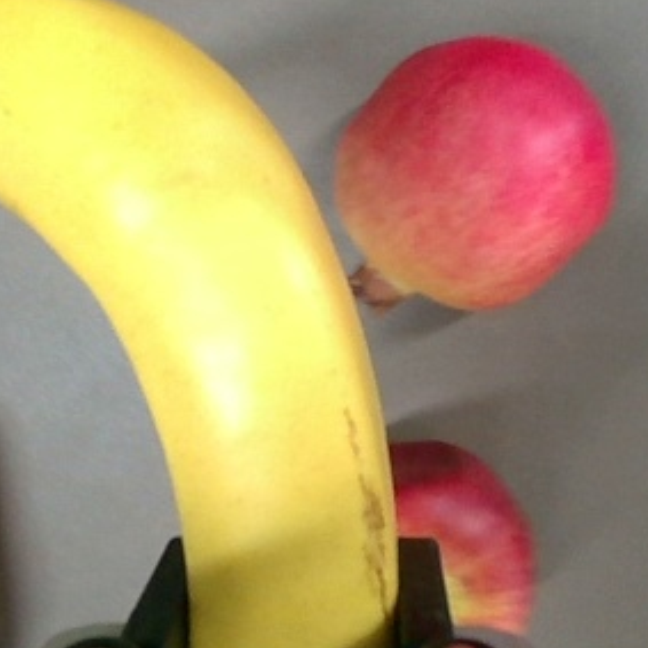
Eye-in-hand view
- Is it correct to say that the banana sits nearer to the camera than the red fruit at [477, 163]?
A: yes B: no
- A
- Sweeping upward from the bottom border of the picture, would the apple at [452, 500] be reached before the red fruit at [477, 163]?
A: no B: yes
- B
- Hooking the banana and towing it rightward across the picture would take it which way, toward the centre or away from the centre?
A: away from the centre B: toward the centre
- B
- If objects are stored in an array ordered by image column, with index 0 at the left, which gets the last index: the apple or the banana?
A: the banana B: the apple
- B
- If the red fruit at [477, 163] is ranked as more distant from the camera than the banana, is that ranking correct or wrong?
A: correct B: wrong
- A
